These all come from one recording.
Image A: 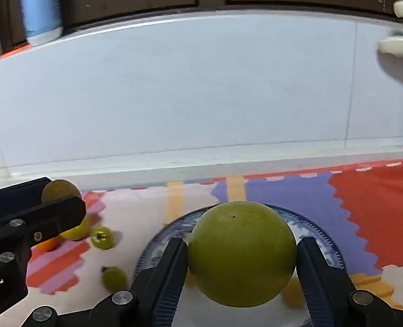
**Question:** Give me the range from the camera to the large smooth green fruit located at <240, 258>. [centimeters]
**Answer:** 10.0 centimeters

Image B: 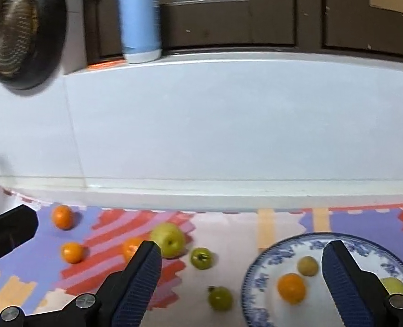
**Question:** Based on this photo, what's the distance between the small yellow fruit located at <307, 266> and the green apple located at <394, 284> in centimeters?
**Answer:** 11.0 centimeters

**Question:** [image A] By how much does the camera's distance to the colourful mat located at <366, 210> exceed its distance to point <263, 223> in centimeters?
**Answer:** 22.8 centimeters

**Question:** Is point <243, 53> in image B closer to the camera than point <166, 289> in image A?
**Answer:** no

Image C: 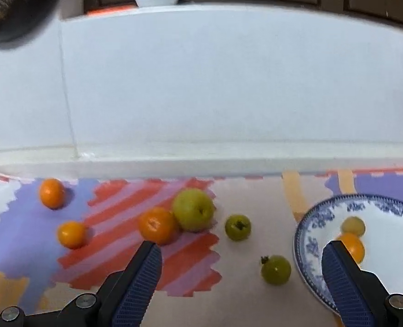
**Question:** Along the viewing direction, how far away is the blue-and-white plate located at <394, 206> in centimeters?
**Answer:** 31.6 centimeters

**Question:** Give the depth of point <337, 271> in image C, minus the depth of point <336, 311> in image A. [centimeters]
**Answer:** 2.7 centimeters

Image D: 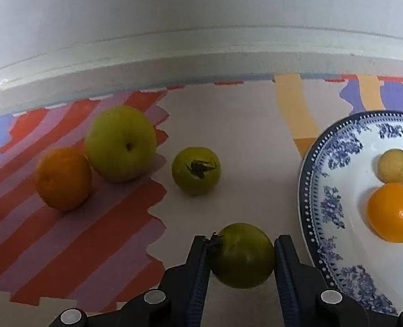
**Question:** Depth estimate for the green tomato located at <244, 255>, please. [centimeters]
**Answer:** 10.6 centimeters

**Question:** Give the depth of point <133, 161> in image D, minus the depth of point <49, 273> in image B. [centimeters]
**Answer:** -18.3 centimeters

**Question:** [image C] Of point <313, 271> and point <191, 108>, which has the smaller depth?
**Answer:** point <313, 271>

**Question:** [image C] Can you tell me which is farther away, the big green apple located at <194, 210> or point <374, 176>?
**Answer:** point <374, 176>

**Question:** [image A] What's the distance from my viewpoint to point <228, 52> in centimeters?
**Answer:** 34.1 centimeters

